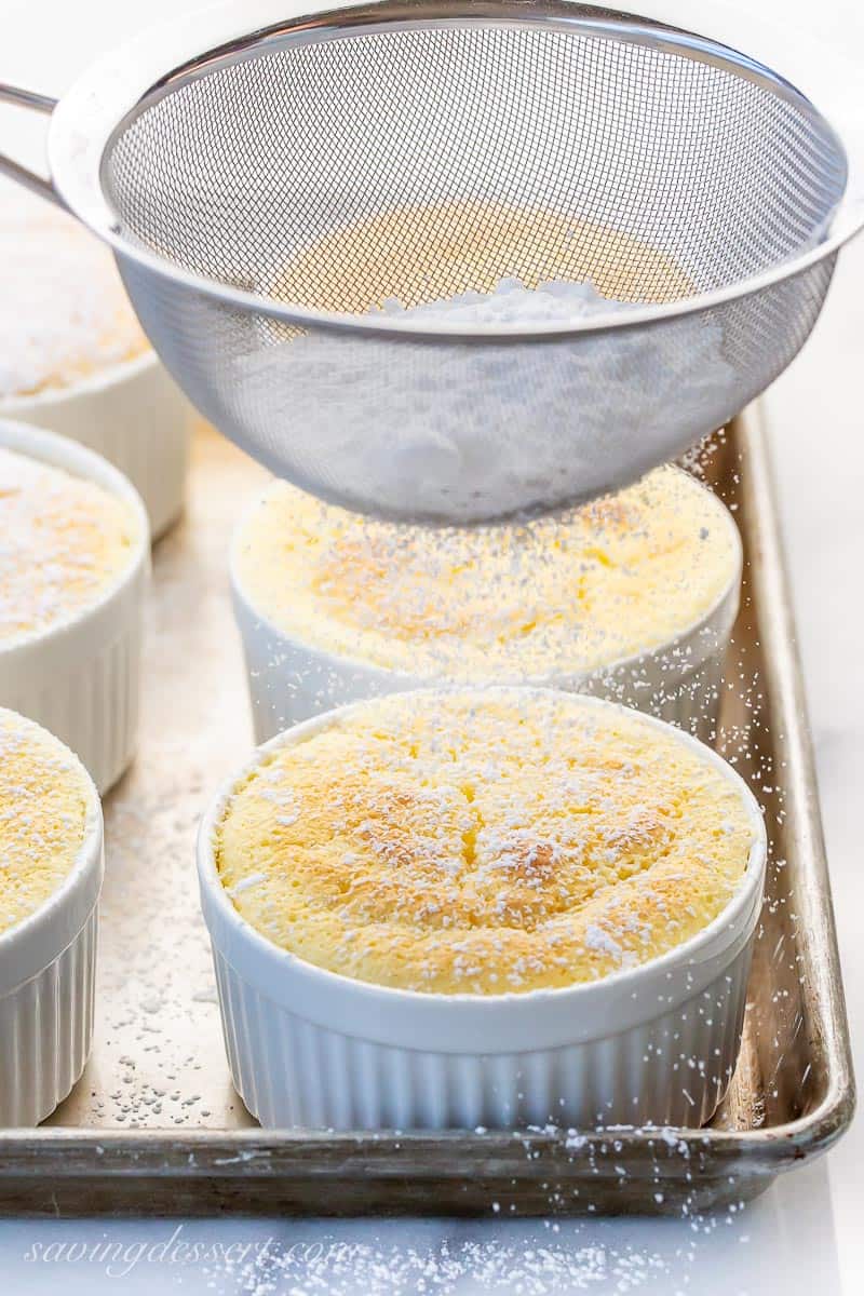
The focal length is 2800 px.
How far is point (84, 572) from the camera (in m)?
0.582
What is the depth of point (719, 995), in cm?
47.2
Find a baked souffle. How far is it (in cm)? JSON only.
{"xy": [482, 840], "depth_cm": 48.4}
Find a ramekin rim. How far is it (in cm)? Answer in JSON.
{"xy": [538, 996], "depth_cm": 45.1}
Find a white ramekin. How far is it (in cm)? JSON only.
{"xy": [482, 1037], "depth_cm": 45.2}
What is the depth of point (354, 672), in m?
0.551
